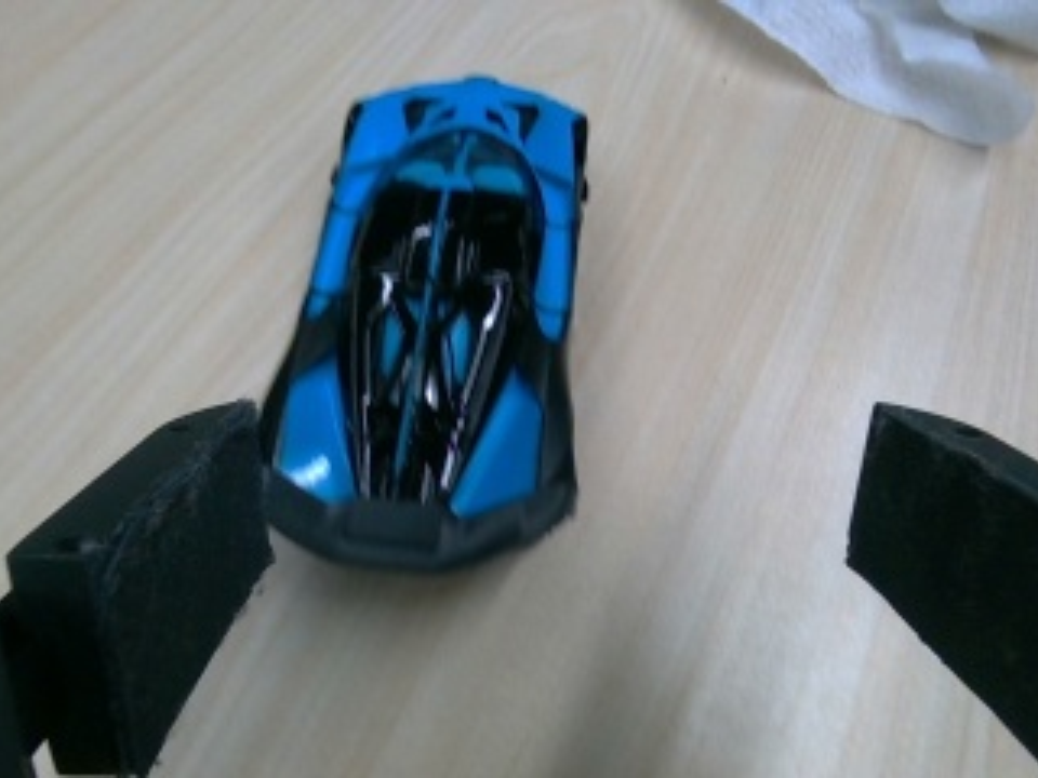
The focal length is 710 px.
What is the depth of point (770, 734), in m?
0.141
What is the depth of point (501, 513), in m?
0.134
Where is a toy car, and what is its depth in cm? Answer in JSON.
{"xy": [416, 406], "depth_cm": 14.5}
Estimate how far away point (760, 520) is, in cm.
16.2
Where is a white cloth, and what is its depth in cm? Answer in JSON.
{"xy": [893, 53], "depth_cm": 23.2}
